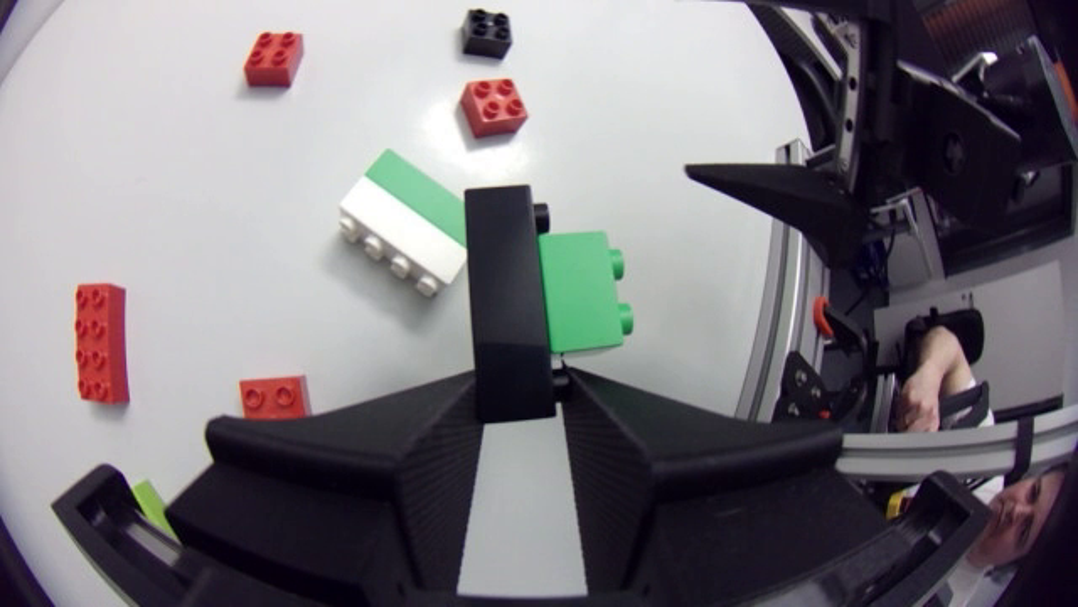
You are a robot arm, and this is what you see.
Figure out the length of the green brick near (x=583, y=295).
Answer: 3.5 cm.
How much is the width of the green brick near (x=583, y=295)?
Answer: 2.1 cm.
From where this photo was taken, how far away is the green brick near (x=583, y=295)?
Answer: 10.9 cm.
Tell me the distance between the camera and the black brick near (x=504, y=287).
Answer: 11.0 cm.
